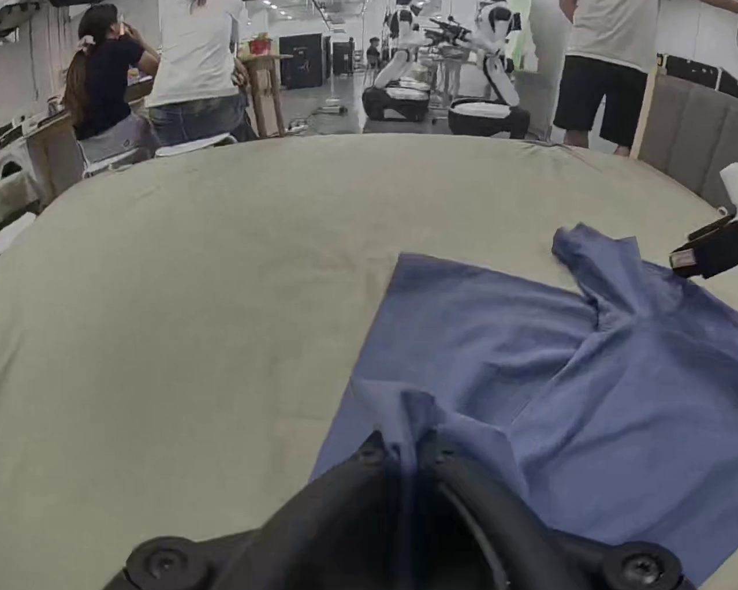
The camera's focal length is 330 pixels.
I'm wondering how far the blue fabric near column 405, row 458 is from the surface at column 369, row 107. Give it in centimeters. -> It comes to 361.1 centimeters.
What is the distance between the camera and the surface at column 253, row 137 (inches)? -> Close to 59.4 inches.
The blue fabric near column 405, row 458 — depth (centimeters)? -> Approximately 9.5 centimeters.
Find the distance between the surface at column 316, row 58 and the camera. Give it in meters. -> Its depth is about 5.864 meters.
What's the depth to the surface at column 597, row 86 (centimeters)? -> 105.8 centimeters.
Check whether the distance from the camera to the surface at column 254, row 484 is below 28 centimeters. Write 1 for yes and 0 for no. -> 1
